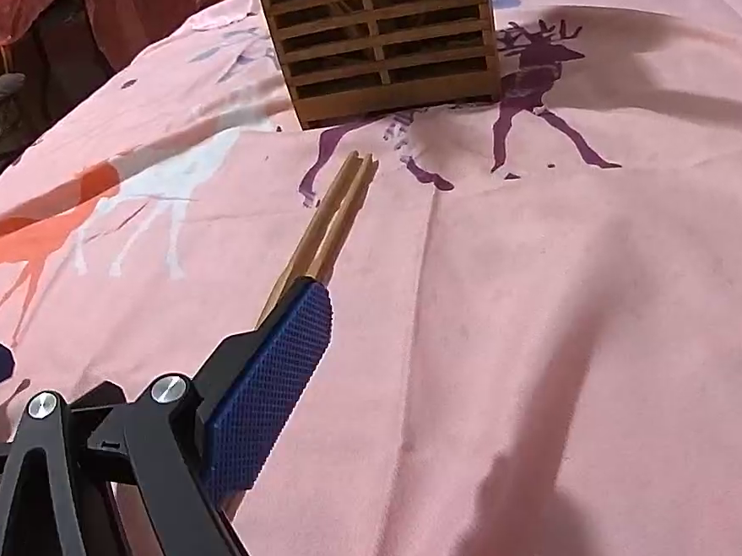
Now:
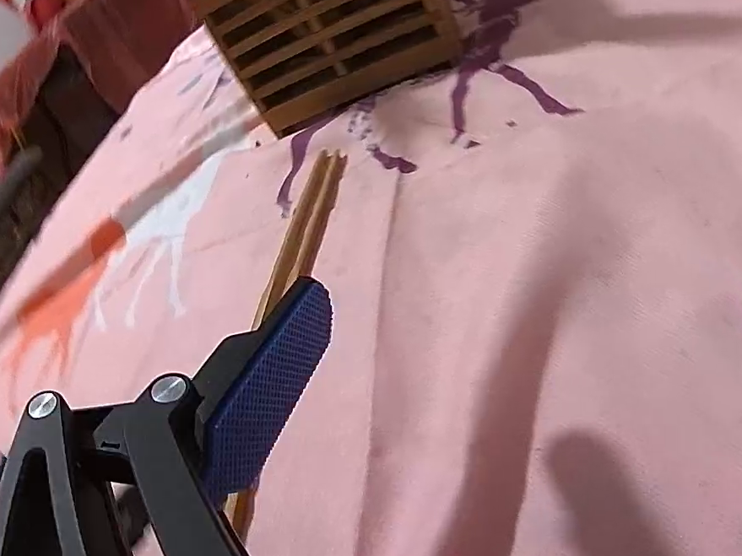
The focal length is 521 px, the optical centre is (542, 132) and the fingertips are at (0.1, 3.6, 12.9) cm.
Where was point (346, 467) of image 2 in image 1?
[364, 463]
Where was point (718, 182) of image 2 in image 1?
[741, 249]
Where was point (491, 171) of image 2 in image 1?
[531, 205]
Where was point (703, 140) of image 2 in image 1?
[730, 211]
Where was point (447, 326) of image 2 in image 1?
[485, 340]
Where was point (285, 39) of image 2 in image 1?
[337, 35]
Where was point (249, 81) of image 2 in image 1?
[289, 66]
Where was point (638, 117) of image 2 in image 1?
[673, 182]
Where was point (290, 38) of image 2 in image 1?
[342, 36]
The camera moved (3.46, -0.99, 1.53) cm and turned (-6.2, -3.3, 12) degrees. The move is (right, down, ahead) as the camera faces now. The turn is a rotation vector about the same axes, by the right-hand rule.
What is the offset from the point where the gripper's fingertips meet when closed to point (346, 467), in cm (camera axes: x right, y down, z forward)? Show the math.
Match in image 1: (364, 463)
Lens distortion: too large to triangulate
Estimated depth: about 13.1 cm
Right of the camera: about -6.2 cm
Down from the camera: about 10.6 cm
Offset = (right, down, depth) - fingertips = (-6.2, 10.6, 13.1) - (0.1, 3.6, 12.9) = (-6.3, 7.0, 0.2) cm
If I closed now, would that point be between the fingertips? no
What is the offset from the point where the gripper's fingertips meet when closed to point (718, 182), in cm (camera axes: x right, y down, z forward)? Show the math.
Match in image 1: (741, 249)
Lens distortion: too large to triangulate
Estimated depth: about 17.7 cm
Right of the camera: about 6.3 cm
Down from the camera: about 1.8 cm
Offset = (right, down, depth) - fingertips = (6.3, 1.8, 17.7) - (0.1, 3.6, 12.9) = (6.2, -1.8, 4.8) cm
If I closed now, would that point be between the fingertips? no
